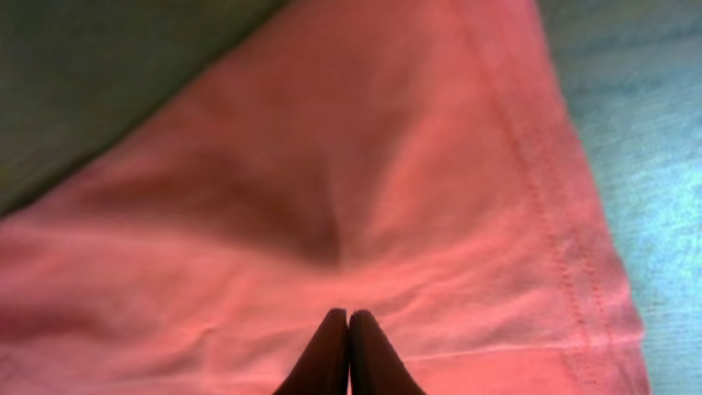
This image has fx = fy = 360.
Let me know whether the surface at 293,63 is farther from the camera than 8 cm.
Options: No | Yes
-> Yes
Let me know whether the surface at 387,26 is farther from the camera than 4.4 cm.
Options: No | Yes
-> Yes
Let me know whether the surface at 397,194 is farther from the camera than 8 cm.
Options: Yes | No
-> Yes
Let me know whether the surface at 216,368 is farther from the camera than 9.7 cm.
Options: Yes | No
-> Yes
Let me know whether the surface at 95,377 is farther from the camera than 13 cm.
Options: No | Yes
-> Yes
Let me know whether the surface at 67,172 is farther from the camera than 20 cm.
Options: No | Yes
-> No
